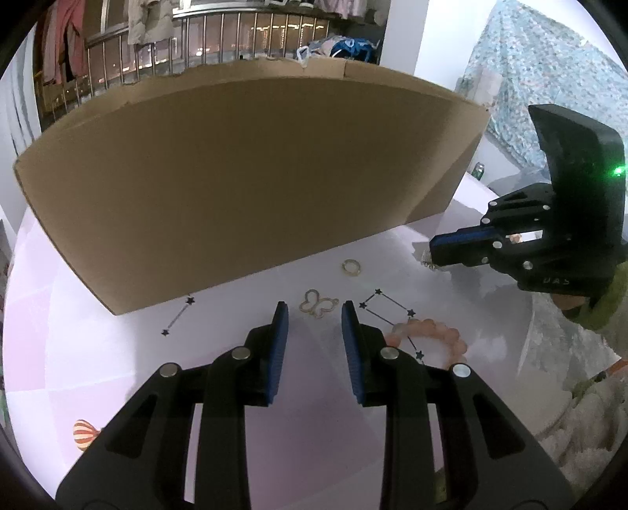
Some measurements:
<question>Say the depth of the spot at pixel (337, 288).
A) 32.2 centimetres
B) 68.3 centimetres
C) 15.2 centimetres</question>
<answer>C</answer>
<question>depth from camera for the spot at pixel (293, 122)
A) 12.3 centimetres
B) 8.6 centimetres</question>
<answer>B</answer>
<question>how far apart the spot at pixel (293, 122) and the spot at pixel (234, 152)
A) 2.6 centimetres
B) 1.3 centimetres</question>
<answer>A</answer>
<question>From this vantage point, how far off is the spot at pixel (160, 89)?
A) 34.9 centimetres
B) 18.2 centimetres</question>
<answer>B</answer>
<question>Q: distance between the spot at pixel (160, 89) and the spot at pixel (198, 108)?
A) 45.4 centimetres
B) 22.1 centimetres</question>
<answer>B</answer>
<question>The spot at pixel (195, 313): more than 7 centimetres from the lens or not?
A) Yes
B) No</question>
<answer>A</answer>
